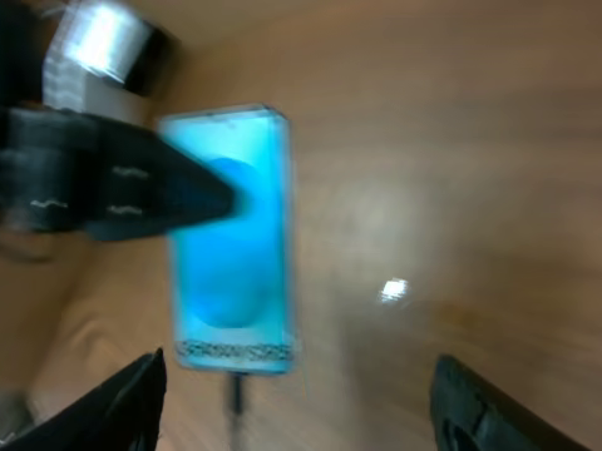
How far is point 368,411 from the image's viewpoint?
33.6 cm

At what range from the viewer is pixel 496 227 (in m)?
0.32

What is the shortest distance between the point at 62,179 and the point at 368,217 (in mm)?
276

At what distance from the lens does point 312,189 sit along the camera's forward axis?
0.47m

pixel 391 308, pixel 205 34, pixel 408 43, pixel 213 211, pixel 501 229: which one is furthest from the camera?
pixel 205 34

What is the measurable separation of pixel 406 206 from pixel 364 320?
0.369ft

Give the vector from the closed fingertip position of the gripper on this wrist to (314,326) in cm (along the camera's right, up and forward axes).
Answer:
(1.4, -6.5, 30.9)

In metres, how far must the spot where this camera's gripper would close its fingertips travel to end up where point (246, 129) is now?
0.16

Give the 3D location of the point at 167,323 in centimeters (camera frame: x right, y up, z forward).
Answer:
(-18.8, -13.9, 57.2)

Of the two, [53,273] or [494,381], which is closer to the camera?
[494,381]

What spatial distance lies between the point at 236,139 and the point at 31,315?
789 mm

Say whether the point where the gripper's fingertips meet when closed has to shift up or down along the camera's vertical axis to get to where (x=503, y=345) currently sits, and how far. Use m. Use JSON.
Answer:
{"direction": "down", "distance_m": 0.050}

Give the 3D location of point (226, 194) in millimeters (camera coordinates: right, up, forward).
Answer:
(-39, 16, 215)

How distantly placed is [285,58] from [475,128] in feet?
1.15

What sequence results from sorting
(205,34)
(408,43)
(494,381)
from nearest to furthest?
(494,381) → (408,43) → (205,34)

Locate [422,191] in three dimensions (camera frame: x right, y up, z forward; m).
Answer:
(0.111, 0.032, 0.375)

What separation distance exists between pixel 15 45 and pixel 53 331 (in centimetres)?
75.4

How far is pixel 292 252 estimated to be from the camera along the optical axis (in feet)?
1.50

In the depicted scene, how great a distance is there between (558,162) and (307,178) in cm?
25.9

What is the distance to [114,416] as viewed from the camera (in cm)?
6.9

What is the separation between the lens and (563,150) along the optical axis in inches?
12.03

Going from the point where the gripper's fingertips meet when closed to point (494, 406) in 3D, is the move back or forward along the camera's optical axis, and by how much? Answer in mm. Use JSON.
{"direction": "back", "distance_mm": 27}

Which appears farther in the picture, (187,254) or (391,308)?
(391,308)

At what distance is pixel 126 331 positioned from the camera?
64.1 cm

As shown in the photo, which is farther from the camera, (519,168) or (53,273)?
(53,273)

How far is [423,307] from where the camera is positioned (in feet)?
1.10

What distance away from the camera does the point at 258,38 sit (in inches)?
27.23
